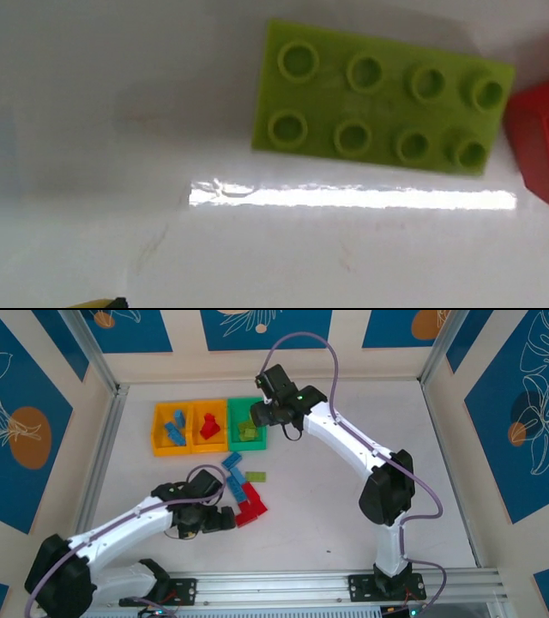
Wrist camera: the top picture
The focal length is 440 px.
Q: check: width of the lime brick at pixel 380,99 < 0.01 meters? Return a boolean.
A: False
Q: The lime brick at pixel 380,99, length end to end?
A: Estimated 0.062 meters.
